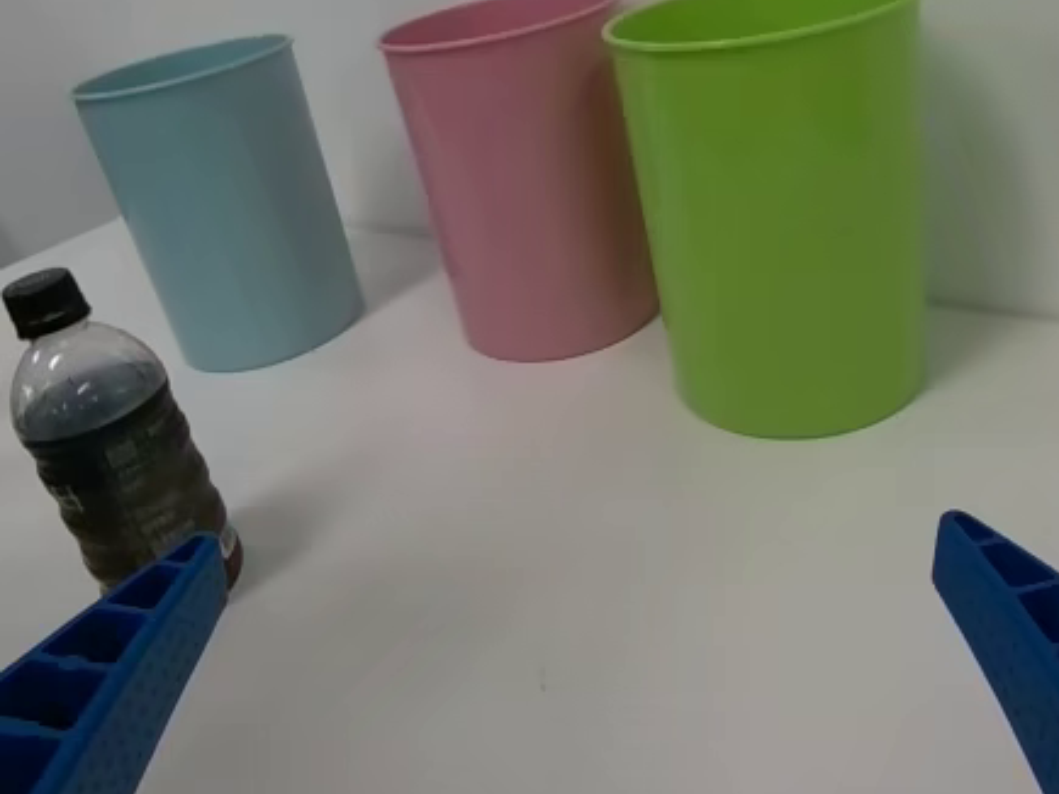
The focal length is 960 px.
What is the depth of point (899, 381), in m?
0.523
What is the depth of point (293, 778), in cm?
38.2
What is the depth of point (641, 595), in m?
0.440
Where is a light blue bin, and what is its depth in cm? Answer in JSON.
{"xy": [225, 183], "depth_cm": 66.6}
